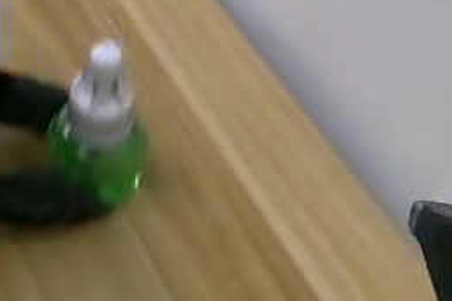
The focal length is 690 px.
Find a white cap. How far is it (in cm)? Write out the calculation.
Position in the image: (99, 108)
Opposite edges: (101, 43), (101, 146)
Size in the image = 146 − 43 = 103 px
Actual size ≈ 4.5 cm
Distance from the camera = focal length × actual size ÷ size in the image = 690 × 4.5 ÷ 103 = 30.1 cm
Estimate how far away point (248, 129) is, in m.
0.336
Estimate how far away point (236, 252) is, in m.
0.292
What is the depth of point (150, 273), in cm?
28.4
